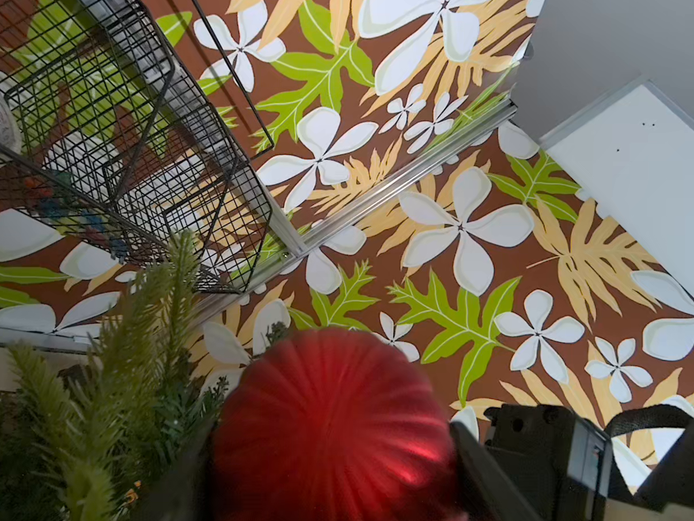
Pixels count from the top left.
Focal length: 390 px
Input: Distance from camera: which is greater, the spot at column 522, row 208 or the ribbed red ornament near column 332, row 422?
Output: the spot at column 522, row 208
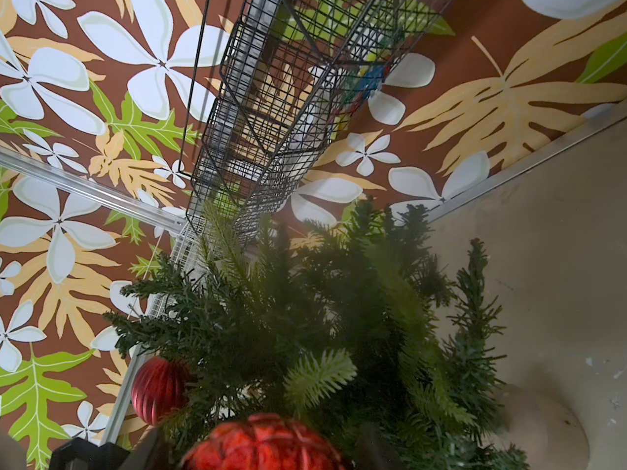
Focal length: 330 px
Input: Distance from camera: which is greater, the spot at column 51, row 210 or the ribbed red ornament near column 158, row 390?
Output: the spot at column 51, row 210
